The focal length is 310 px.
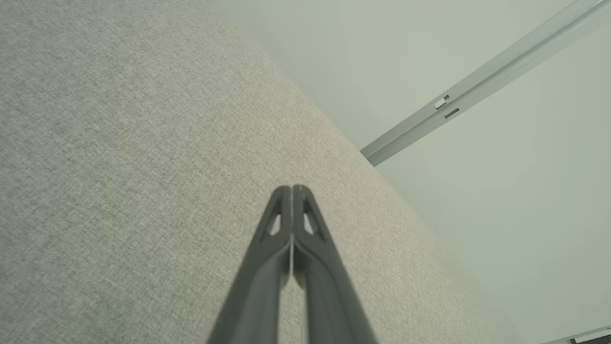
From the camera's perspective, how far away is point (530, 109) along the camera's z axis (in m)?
0.664

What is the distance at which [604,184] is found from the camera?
717 millimetres

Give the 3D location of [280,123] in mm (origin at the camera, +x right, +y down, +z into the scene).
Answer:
(-25, -50, 317)

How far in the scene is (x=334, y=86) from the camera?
711 mm

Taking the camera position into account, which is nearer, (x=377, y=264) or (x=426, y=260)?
(x=377, y=264)

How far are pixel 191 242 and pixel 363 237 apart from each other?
190 mm

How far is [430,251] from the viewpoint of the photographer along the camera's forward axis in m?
0.438

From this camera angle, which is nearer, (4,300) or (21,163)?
(4,300)

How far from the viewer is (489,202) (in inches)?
31.50

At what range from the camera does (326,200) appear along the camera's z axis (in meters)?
0.300

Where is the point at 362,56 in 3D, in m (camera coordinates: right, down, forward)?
(0.119, -0.241, 0.664)

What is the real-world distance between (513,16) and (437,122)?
234mm

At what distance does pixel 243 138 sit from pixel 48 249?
15.9 cm

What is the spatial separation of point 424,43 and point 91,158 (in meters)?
0.640

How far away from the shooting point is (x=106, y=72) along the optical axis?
0.623 ft

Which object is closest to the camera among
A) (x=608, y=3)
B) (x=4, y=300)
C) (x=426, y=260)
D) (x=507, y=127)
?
(x=4, y=300)

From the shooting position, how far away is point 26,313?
10.9 cm

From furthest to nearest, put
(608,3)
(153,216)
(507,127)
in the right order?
(507,127) → (608,3) → (153,216)

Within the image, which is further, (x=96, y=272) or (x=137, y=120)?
(x=137, y=120)

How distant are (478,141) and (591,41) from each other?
0.258 meters

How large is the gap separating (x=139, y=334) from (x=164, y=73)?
0.593 feet

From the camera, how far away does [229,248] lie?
0.624 feet

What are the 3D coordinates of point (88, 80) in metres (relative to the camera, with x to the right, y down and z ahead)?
(-0.131, -0.055, 0.177)
